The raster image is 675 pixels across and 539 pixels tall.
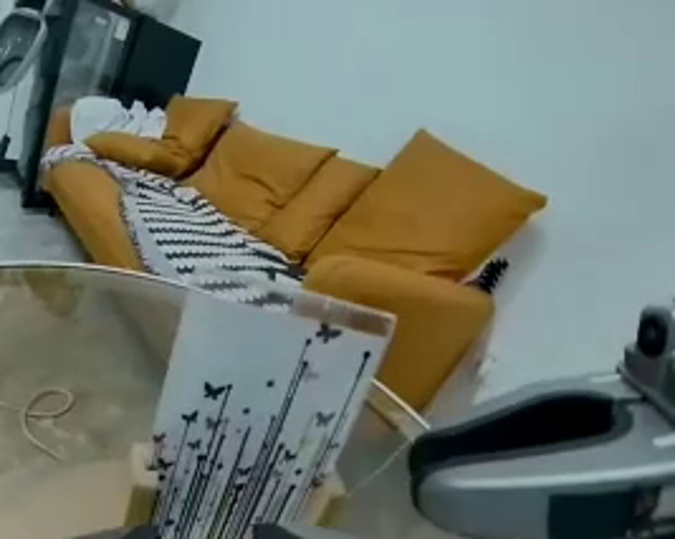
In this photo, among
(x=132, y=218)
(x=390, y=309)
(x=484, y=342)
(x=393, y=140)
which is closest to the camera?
(x=390, y=309)

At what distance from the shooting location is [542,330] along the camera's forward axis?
0.908 metres

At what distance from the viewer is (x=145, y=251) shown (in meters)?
0.713

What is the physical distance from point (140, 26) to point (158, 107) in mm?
400

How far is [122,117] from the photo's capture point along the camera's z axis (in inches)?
56.28

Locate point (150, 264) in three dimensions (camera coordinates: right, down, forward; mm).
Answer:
(-358, -18, 684)

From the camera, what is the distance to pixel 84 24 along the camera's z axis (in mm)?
1263

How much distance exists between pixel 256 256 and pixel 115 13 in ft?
4.627

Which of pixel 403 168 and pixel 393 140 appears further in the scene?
pixel 393 140

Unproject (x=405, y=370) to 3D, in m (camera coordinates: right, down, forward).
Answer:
(0.136, 0.189, 0.744)

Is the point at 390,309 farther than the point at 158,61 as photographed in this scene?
No

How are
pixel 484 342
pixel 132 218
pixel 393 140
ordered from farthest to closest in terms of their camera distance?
pixel 393 140
pixel 484 342
pixel 132 218

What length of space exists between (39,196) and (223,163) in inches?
37.32

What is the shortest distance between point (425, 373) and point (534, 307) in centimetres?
31.6

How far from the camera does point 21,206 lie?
1.352 m

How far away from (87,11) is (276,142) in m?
1.053

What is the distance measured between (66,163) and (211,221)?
0.720 m

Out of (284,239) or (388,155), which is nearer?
(284,239)

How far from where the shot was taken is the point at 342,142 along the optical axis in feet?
4.127

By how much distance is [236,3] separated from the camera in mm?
1603

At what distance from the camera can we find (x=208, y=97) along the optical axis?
1681 millimetres

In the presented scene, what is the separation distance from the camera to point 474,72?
1.034 meters

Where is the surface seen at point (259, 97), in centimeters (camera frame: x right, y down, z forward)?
(-27.9, -69.8, 149.1)
